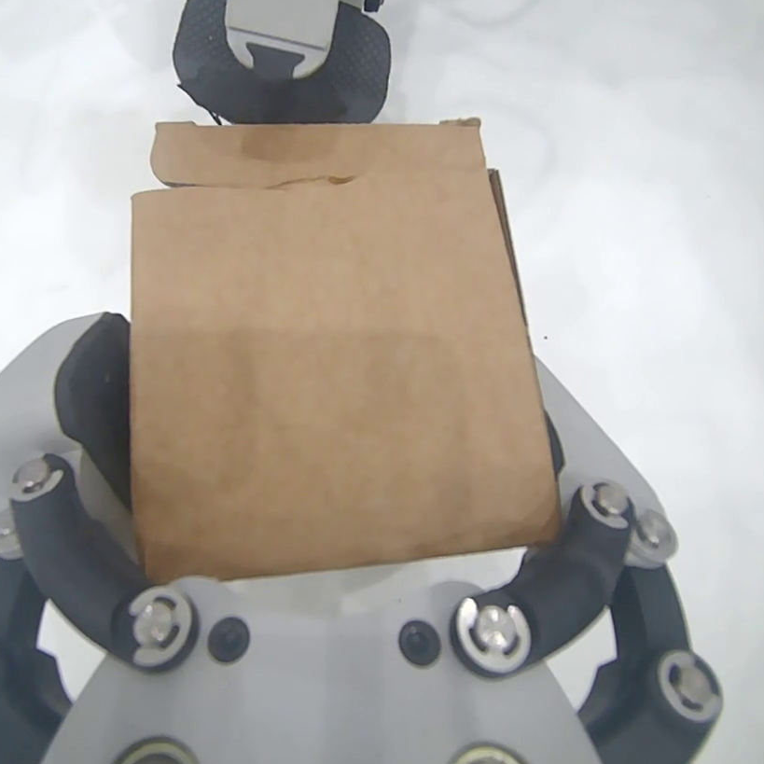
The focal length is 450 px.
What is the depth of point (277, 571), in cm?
8.1
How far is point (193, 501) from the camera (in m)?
0.083
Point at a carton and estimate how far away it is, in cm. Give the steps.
Location: (333, 368)
Edges: (335, 126), (347, 567)
Size in the image = √((347 − 335)² + (567 − 126)²) = 441 px
Real size ≈ 9.5 cm
Depth = focal length × real size / size in the image = 450 × 9.5 / 441 = 9.7 cm
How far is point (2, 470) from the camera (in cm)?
8.3
